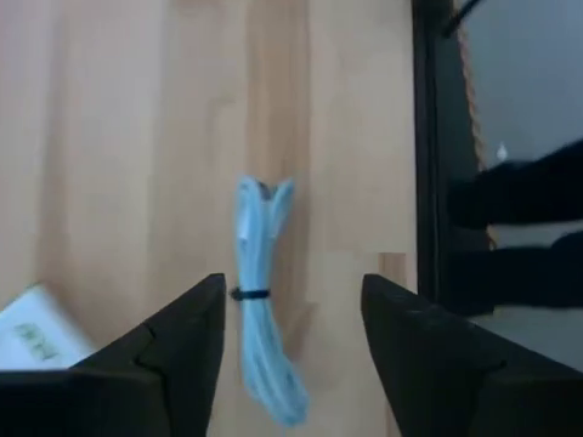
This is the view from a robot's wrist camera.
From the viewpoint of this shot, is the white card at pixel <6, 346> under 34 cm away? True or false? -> True
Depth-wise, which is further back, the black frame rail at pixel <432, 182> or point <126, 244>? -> The black frame rail at pixel <432, 182>
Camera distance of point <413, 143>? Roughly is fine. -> 23 cm
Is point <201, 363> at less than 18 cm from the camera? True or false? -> True
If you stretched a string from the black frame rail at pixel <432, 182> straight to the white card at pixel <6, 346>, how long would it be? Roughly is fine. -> 22 cm
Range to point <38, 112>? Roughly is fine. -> 16 cm
